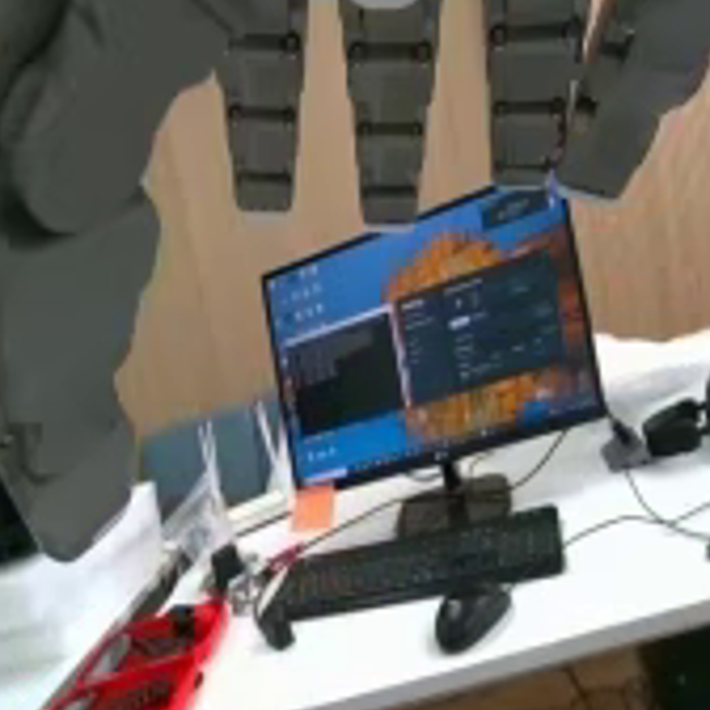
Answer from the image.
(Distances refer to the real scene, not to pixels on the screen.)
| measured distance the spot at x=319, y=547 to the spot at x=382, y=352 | 11.8 inches |
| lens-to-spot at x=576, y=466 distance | 40.6 inches |
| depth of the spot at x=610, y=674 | 65.9 inches |
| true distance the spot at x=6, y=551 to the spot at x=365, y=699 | 28.1 inches |
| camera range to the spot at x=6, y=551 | 38.9 inches |
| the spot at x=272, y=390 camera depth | 106.6 inches |
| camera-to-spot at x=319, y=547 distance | 42.0 inches |
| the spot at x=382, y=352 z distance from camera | 40.3 inches |
